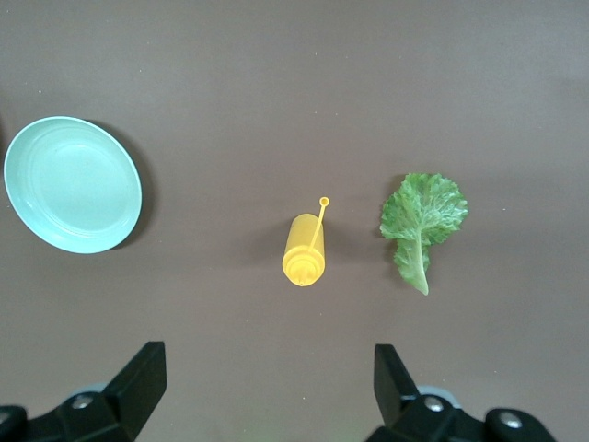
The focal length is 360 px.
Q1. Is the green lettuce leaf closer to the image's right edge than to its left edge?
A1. yes

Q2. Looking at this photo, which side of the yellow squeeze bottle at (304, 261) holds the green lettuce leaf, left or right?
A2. right

